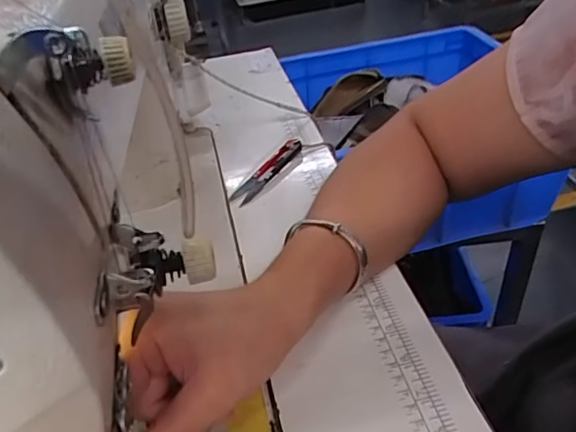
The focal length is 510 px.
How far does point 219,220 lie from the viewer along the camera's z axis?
448 millimetres

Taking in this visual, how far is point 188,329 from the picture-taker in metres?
0.250

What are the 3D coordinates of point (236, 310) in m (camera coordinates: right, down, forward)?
(-0.027, 0.049, 0.264)

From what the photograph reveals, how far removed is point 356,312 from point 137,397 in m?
0.155

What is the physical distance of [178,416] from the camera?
0.246 m

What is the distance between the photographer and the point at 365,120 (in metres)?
0.741

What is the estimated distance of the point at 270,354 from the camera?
0.269 meters

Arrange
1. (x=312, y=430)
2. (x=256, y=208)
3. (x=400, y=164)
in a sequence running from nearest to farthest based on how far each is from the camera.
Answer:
(x=312, y=430) < (x=400, y=164) < (x=256, y=208)

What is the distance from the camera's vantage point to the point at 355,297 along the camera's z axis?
35.8 centimetres

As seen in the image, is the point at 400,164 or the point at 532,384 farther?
the point at 532,384

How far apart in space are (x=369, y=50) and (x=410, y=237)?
0.619 meters

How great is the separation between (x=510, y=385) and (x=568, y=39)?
1.002 ft

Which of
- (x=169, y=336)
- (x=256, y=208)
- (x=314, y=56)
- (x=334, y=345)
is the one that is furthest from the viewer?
(x=314, y=56)

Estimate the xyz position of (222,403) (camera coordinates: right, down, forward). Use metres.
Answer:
(-0.032, 0.093, 0.252)

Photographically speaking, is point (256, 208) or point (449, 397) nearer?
point (449, 397)

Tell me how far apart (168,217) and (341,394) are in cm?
25.1

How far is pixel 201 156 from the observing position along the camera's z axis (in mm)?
533

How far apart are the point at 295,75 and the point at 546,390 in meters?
0.637

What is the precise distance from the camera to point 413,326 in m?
0.338

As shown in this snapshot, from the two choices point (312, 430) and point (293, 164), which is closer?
point (312, 430)

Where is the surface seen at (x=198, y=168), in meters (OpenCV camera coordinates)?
(-0.090, -0.047, 0.518)

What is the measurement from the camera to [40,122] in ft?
0.495

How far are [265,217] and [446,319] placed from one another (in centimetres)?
53.0
